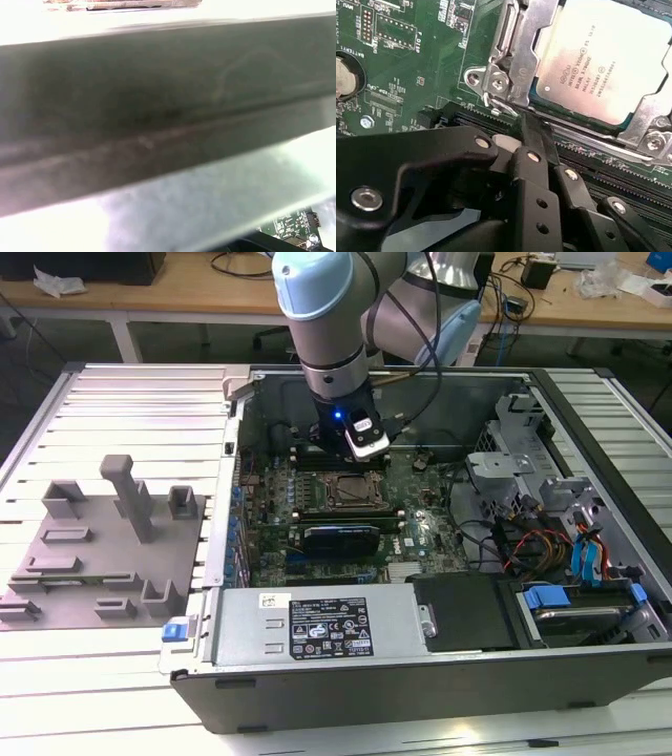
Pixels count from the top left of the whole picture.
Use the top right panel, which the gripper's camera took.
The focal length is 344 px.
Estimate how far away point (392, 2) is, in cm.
14.8
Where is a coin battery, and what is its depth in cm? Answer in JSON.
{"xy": [342, 75], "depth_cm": 16.8}
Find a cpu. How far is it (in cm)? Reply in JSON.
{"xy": [604, 55], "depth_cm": 12.8}
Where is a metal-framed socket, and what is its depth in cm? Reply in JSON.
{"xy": [512, 28], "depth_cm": 13.4}
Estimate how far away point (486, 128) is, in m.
0.164
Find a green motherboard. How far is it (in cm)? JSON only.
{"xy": [405, 6], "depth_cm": 14.8}
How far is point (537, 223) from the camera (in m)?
0.085
